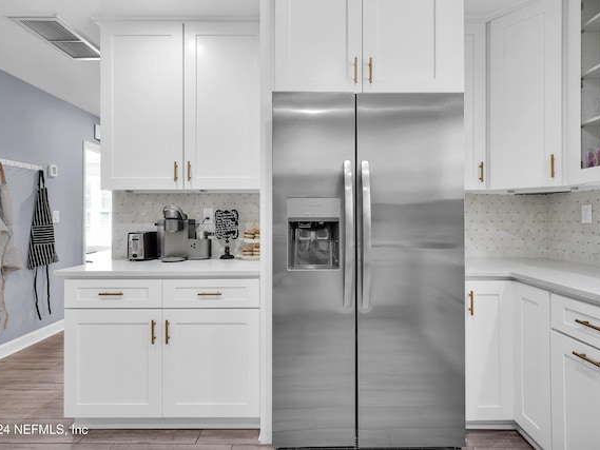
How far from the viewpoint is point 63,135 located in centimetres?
451

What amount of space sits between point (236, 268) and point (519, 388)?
169 centimetres

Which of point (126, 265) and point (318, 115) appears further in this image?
point (126, 265)

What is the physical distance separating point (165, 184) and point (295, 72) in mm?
1169

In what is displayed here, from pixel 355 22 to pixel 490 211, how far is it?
64.1 inches

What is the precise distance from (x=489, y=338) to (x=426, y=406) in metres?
0.54

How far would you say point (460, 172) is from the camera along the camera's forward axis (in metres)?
1.95

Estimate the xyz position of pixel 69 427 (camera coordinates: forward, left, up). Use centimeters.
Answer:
(237, 135, -118)

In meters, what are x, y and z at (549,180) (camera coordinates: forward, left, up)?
(2.23, -1.42, 0.25)

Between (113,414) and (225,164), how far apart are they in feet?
5.25

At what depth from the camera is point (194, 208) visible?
2.98m

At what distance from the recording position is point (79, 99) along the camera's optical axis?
450 cm

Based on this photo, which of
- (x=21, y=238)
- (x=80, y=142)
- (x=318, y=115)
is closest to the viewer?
(x=318, y=115)

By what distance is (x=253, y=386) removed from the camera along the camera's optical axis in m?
2.26

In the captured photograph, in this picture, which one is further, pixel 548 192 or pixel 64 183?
pixel 64 183

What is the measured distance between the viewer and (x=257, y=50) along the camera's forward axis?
2.59m

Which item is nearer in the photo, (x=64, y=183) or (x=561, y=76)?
(x=561, y=76)

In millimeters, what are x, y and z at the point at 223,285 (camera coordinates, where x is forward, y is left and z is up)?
(2257, 432, -338)

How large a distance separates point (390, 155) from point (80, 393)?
2.14 meters

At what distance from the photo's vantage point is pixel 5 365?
135 inches

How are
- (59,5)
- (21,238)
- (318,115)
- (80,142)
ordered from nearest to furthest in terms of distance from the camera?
(318,115), (59,5), (21,238), (80,142)

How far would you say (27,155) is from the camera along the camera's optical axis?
396 cm

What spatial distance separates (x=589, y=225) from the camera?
7.79 ft
